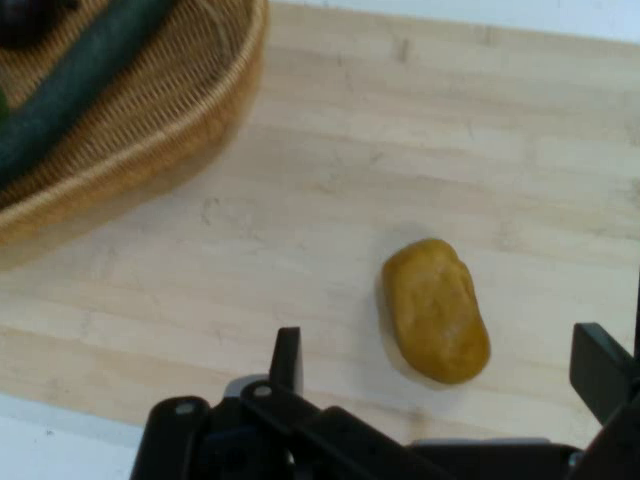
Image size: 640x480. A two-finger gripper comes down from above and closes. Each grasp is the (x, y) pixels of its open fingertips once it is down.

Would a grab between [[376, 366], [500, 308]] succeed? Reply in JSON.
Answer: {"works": true}

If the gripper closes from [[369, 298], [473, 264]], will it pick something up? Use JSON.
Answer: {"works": true}

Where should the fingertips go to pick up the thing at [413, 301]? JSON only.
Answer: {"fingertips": [[373, 330], [487, 302]]}

